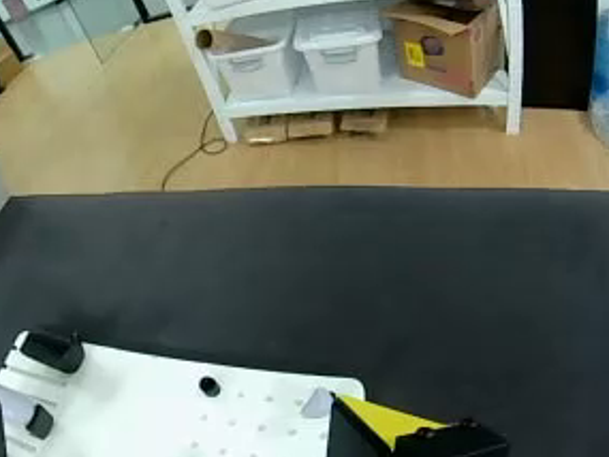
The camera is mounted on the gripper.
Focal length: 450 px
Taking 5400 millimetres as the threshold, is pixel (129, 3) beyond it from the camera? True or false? false
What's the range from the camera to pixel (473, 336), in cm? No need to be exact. 28
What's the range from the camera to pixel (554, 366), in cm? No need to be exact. 25
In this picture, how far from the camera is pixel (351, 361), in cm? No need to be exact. 29
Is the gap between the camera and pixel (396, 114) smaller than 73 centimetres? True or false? false
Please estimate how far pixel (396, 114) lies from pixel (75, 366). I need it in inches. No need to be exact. 65
